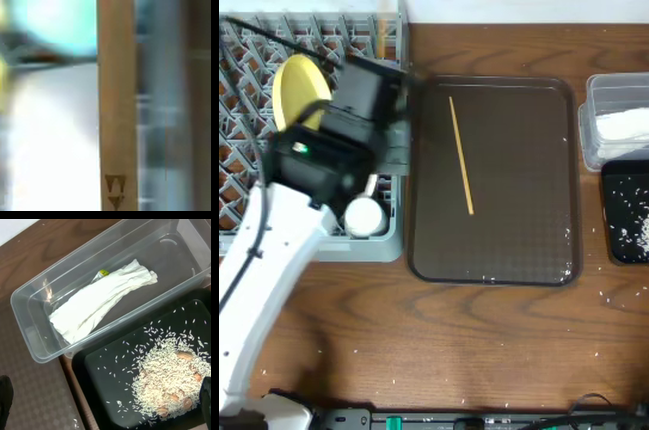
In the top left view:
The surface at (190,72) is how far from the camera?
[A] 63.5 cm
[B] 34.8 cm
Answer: B
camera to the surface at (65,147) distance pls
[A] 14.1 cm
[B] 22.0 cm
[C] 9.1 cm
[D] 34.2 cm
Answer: B
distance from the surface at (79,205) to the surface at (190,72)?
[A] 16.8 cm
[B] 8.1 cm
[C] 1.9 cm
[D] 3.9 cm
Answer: A
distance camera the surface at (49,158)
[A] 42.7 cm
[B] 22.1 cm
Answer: B
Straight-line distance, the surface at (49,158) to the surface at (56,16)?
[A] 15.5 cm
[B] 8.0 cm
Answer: B
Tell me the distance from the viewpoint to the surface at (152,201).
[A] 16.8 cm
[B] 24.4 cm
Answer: B
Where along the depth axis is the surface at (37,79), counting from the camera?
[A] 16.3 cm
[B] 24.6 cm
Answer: B
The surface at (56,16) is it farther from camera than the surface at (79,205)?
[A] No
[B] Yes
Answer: B
